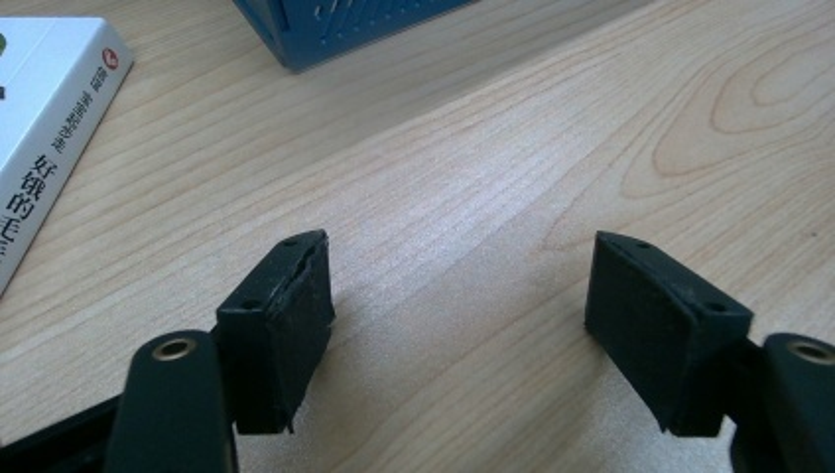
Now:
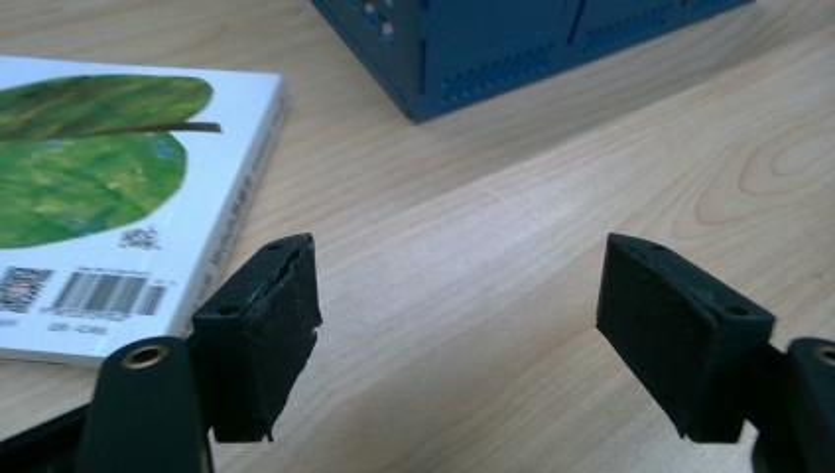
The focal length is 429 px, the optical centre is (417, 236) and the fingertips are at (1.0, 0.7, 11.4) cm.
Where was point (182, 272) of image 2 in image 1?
out of view
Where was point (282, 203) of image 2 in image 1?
[104, 190]
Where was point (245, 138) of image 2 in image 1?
[40, 105]
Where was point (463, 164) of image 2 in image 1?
[350, 121]
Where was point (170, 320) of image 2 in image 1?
out of view
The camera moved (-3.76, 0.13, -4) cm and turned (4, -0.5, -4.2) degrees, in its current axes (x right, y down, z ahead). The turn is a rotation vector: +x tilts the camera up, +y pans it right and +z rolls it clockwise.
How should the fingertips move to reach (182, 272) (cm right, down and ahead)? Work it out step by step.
Same point in image 1: out of view, so can't triangulate
Depth ≈ 13.1 cm
Right of the camera = (x - centre x) * depth / focal length = (182 - 417) * 13.1 / 429 = -7.2 cm
Down from the camera = (y - centre y) * depth / focal length = (272 - 236) * 13.1 / 429 = 1.1 cm
From the fingertips = (right, down, depth) - fingertips = (-7.2, 1.1, 13.1) - (1.0, 0.7, 11.4) = (-8.2, 0.4, 1.7) cm
Would closing now pinch that exact spot? no
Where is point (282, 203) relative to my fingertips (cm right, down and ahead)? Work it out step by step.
Same point in image 1: (104, 190)
Lens distortion: small
Corrected for the turn = (104, 190) rotated by (-4, 0.5, 4.2) degrees = (115, 198)
Shift in x = 115 - 282 = -167 px
Pixels from centre = 115 - 417 = -302 px
Depth = (focal length * move right - pixels from centre * move ahead) / shift = (429 * (-3.76) - (-302) * (-4)) / (-167) = (-1613.04 - 1208) / (-167) = -2821.04 / (-167) = 16.9 cm
Right of the camera = (x - centre x) * depth / focal length = (282 - 417) * 16.9 / 429 = -5.3 cm
Down from the camera = (y - centre y) * depth / focal length = (203 - 236) * 16.9 / 429 = -1.3 cm
From the fingertips = (right, down, depth) - fingertips = (-5.3, -1.3, 16.9) - (1.0, 0.7, 11.4) = (-6.3, -2.0, 5.5) cm
Would closing now pinch that exact spot? no
